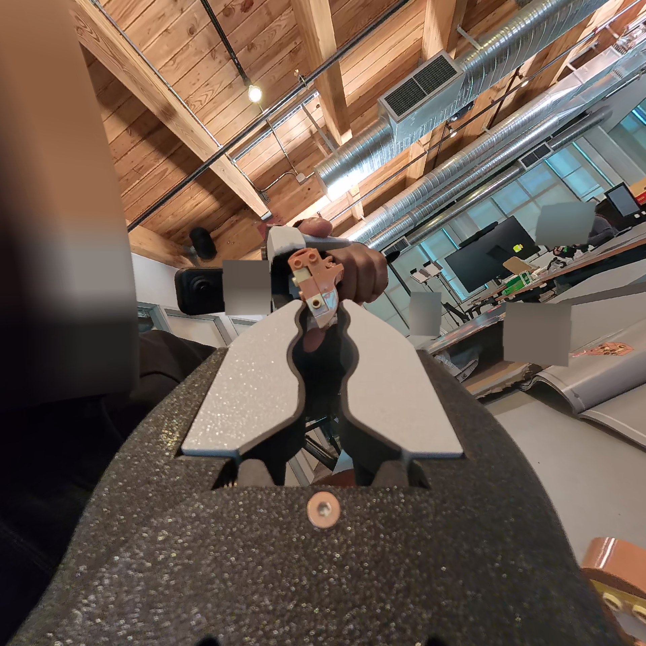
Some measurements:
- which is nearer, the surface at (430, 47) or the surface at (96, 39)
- the surface at (96, 39)
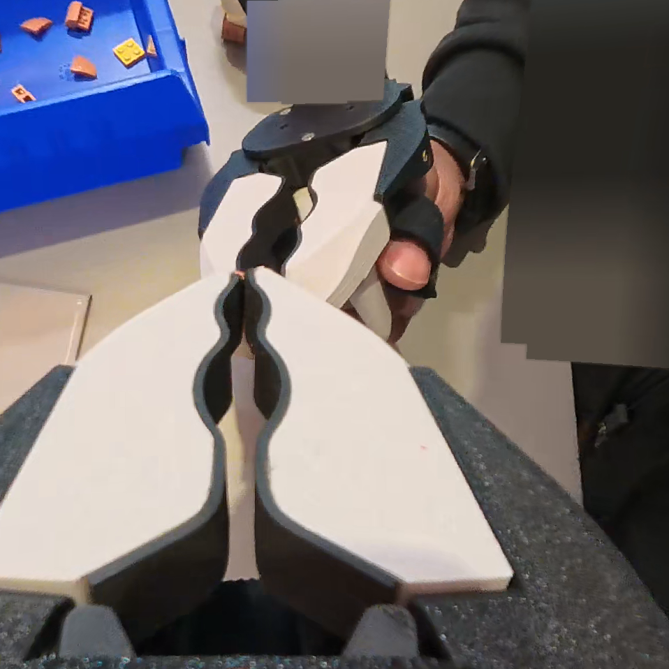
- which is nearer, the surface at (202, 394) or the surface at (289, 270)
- the surface at (202, 394)
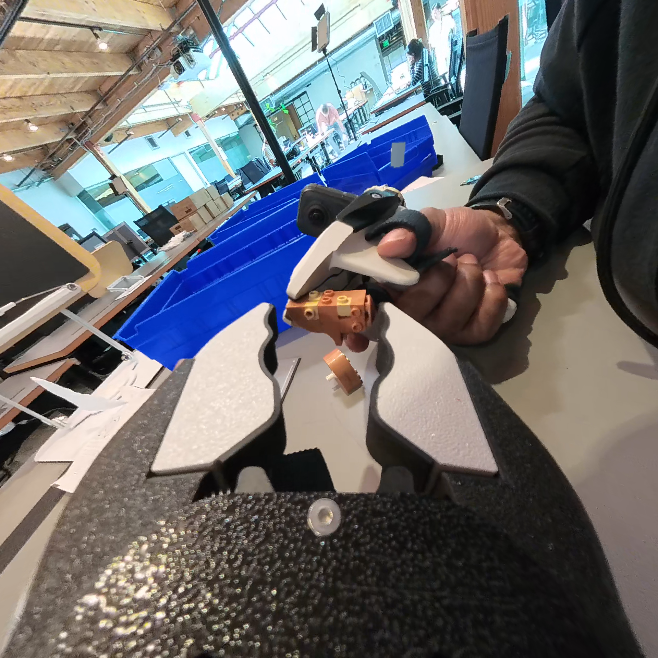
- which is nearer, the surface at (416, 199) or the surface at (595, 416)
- the surface at (595, 416)
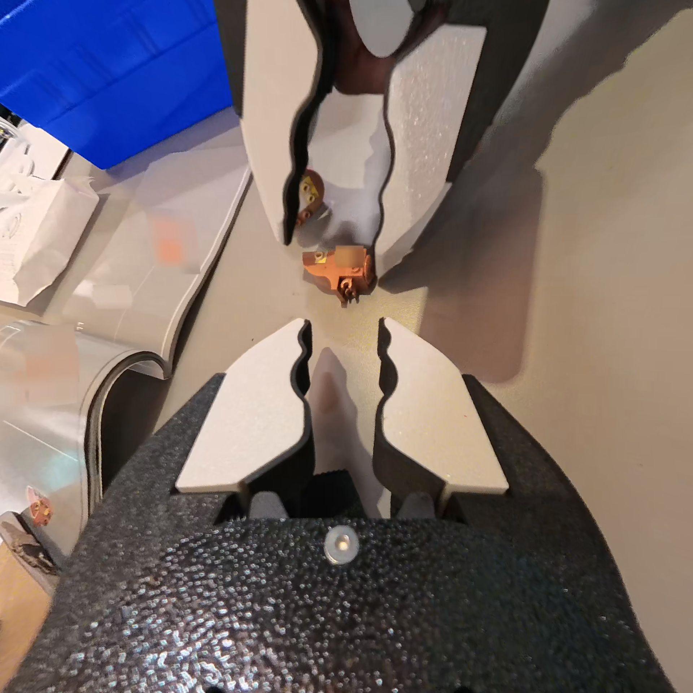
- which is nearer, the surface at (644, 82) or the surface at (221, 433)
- the surface at (221, 433)
